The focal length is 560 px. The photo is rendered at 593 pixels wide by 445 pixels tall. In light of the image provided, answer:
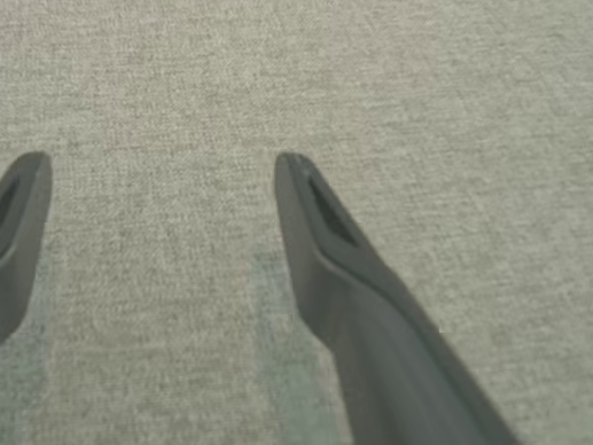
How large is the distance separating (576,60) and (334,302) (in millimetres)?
140

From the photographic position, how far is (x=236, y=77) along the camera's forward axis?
150 mm

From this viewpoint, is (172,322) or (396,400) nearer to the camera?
(396,400)

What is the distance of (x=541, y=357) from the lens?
130mm

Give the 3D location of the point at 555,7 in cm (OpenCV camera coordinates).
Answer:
(8.4, -7.1, 19.9)

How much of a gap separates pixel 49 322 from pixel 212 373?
0.108ft

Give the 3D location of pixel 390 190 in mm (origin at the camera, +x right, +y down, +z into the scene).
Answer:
(22, -8, 142)

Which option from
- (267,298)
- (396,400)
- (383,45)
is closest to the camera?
(396,400)

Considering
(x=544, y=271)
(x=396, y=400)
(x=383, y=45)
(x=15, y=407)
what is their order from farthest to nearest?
(x=383, y=45)
(x=544, y=271)
(x=15, y=407)
(x=396, y=400)

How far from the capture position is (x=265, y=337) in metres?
0.12

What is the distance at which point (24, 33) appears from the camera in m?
0.14

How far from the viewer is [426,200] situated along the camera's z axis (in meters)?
0.14

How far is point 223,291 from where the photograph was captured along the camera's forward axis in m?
0.12

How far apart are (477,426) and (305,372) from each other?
0.05 m

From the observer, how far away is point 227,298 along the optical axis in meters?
0.12

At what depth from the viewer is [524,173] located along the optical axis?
154 millimetres

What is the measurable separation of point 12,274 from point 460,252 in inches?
3.84

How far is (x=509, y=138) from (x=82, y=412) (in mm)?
123

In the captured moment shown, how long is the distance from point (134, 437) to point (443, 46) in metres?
0.14

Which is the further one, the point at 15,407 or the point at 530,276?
the point at 530,276

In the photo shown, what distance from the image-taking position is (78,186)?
0.398ft

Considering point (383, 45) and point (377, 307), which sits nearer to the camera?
point (377, 307)

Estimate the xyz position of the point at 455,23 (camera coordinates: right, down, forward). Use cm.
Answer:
(4.9, -6.2, 18.3)
